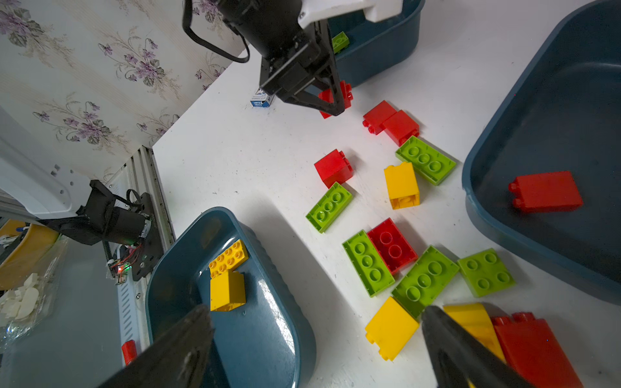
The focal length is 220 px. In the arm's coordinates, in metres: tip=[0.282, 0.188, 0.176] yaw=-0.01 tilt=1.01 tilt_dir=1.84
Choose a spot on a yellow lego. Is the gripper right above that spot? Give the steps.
Yellow lego: pixel (391, 328)
Spot straight below the gripper: (371, 314)
Gap right in the picture ≈ 0.016 m
Gap up in the picture ≈ -0.010 m
Picture right, in the arm's axes = (cos(yaw), sin(yaw)) = (cos(-0.01), sin(-0.01)) = (1.000, -0.010)
Picture up, in the arm's axes = (-sin(yaw), cos(yaw)) = (0.010, 1.000)
Move = gap right × picture right + gap up × picture up = 0.016 × (1.000, -0.010) + (-0.010) × (0.010, 1.000) = (0.016, -0.010) m
Target = tip + move = (0.282, 0.188) + (0.016, -0.010) = (0.298, 0.178) m
Length of the move = √(0.016² + (-0.010)²) = 0.019 m
Lined up (within 0.02 m)? 0.019 < 0.02, so yes
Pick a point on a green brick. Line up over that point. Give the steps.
Green brick: pixel (365, 257)
Spot straight below the gripper: (371, 314)
Gap right in the picture ≈ -0.005 m
Gap up in the picture ≈ 0.055 m
Picture right, in the arm's axes = (cos(yaw), sin(yaw)) = (cos(-0.01), sin(-0.01)) = (1.000, -0.010)
Picture up, in the arm's axes = (-sin(yaw), cos(yaw)) = (0.010, 1.000)
Move = gap right × picture right + gap up × picture up = -0.005 × (1.000, -0.010) + 0.055 × (0.010, 1.000) = (-0.004, 0.055) m
Target = tip + move = (0.282, 0.188) + (-0.004, 0.055) = (0.278, 0.243) m
Length of the move = √((-0.004)² + 0.055²) = 0.055 m
Lined up to begin with (within 0.02 m)? 0.055 ≥ 0.02, so no
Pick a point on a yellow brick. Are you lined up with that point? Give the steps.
Yellow brick: pixel (227, 291)
Spot straight below the gripper: (371, 314)
Gap right in the picture ≈ -0.182 m
Gap up in the picture ≈ 0.026 m
Picture right, in the arm's axes = (cos(yaw), sin(yaw)) = (cos(-0.01), sin(-0.01)) = (1.000, -0.010)
Picture up, in the arm's axes = (-sin(yaw), cos(yaw)) = (0.010, 1.000)
Move = gap right × picture right + gap up × picture up = -0.182 × (1.000, -0.010) + 0.026 × (0.010, 1.000) = (-0.182, 0.028) m
Target = tip + move = (0.282, 0.188) + (-0.182, 0.028) = (0.100, 0.216) m
Length of the move = √((-0.182)² + 0.028²) = 0.184 m
Lined up (within 0.02 m)? 0.184 ≥ 0.02, so no
